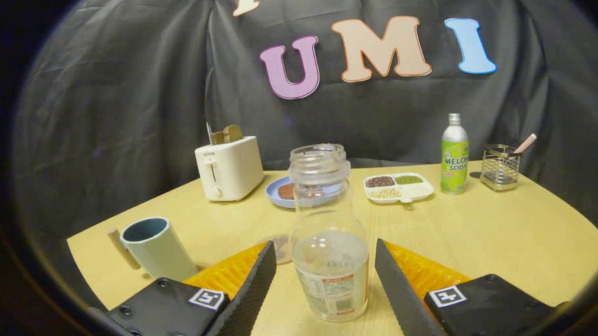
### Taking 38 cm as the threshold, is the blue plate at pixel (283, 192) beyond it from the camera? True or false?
True

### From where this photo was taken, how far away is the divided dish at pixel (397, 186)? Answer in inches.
The camera is 17.9 in from the divided dish at pixel (397, 186).

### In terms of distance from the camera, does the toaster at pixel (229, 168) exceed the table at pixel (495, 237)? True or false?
True

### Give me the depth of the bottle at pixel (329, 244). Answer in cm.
The bottle at pixel (329, 244) sits about 13.3 cm away.

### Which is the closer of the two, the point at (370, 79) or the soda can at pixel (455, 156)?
The soda can at pixel (455, 156), by the look of it.

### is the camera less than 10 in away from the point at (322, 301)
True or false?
True

